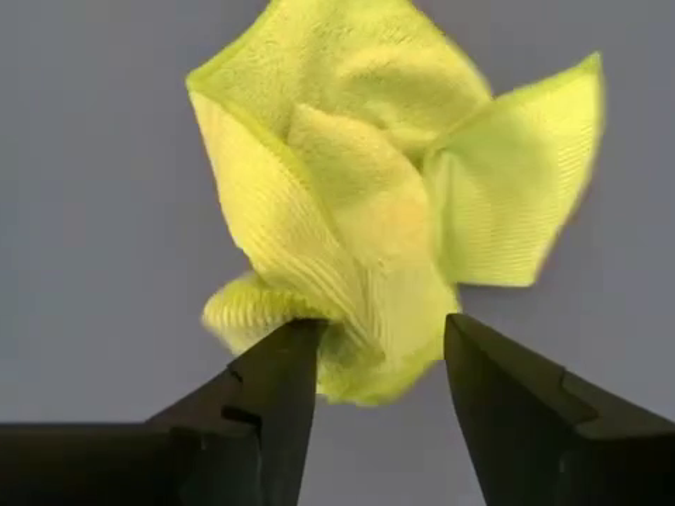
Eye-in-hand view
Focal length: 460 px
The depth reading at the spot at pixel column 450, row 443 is 8.3 inches.
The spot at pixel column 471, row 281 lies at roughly 7.5 inches from the camera.
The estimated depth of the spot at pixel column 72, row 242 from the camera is 11.3 inches.
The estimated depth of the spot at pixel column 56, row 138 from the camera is 11.8 inches.
